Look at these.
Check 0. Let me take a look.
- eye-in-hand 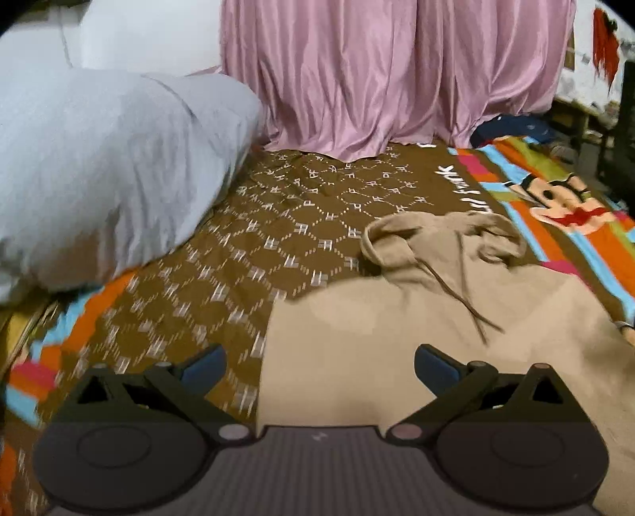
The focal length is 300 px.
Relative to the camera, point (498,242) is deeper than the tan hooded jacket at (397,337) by 117 millimeters.
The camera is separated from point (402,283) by 453 millimeters.
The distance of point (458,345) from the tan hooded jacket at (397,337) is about 86 millimeters.
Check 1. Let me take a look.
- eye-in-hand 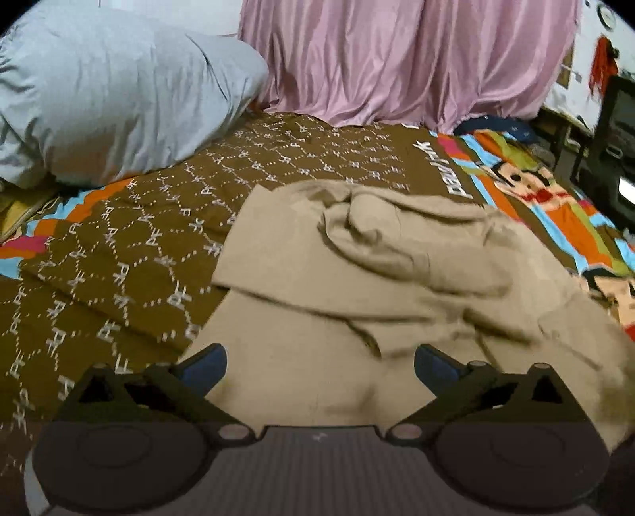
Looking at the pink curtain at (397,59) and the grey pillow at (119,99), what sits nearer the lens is the grey pillow.
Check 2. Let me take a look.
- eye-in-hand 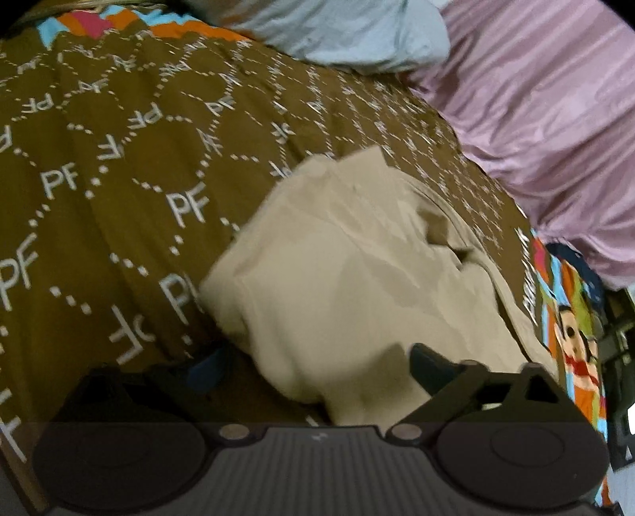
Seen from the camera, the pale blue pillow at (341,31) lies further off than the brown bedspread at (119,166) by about 330 millimeters.
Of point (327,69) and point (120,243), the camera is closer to point (120,243).
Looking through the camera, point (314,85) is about 448 millimeters away.
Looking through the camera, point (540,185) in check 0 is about 733 millimeters away.
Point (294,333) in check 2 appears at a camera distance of 141 millimeters.
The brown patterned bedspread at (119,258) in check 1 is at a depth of 346 millimeters.
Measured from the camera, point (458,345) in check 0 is 349 millimeters away.
